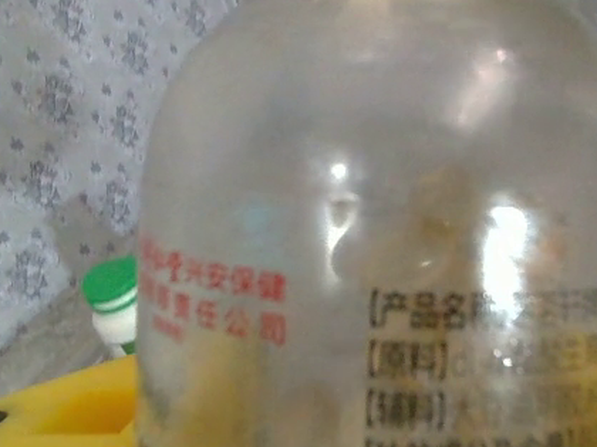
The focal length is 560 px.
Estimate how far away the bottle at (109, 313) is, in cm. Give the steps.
Actual size ≈ 5.8 cm
Endpoints: (109, 261), (109, 351)
Size in the image = 351 - 261 = 90 px
Distance from the camera = focal length * actual size / size in the image = 560 * 5.8 / 90 = 36.1 cm
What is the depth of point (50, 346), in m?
0.482
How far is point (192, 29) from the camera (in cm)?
73.4
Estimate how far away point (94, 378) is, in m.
0.072
